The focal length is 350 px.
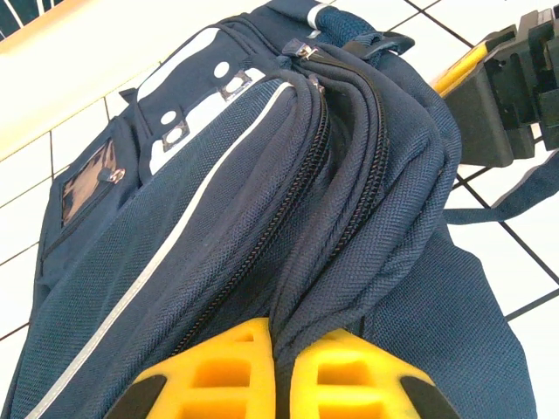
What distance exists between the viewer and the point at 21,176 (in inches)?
19.42

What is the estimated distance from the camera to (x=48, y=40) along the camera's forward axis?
1.529 feet

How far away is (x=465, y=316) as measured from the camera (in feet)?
0.380

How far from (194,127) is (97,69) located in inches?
14.19

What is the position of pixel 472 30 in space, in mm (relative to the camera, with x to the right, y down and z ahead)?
(198, -184, 346)

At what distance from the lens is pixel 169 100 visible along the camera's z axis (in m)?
0.304

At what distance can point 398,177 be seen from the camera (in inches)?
3.57

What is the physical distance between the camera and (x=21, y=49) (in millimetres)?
462

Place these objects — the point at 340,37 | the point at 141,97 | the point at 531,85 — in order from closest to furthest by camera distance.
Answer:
the point at 531,85, the point at 340,37, the point at 141,97

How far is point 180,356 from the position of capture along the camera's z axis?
0.071 metres

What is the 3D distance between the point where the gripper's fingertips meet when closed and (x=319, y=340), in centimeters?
1.7

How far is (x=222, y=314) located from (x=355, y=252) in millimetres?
47

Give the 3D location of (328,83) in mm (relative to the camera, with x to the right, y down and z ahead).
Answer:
(19, -48, 128)

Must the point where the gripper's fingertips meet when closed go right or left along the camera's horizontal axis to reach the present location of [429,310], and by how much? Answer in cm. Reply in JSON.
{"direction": "right", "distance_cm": 5.0}

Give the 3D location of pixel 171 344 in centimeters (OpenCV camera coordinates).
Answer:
(-3.1, 3.8, 9.9)

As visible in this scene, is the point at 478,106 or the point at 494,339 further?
the point at 478,106

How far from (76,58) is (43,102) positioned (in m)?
0.091

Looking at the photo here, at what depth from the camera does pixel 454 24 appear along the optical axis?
1.172 ft

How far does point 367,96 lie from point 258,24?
0.777 feet

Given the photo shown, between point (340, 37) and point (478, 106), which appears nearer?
point (478, 106)

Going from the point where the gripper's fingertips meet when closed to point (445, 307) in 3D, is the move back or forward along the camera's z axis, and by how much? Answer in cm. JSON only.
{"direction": "forward", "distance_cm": 2.4}

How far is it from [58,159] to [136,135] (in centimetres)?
24.7

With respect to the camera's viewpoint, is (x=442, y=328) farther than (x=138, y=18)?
No

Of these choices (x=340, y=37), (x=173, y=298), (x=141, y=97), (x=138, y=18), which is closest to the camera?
(x=173, y=298)

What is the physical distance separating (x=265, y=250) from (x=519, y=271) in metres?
0.220

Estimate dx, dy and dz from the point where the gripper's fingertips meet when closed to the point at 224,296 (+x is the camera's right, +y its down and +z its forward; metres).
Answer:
(-0.017, -0.009, 0.008)

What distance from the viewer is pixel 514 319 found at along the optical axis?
8.95 inches
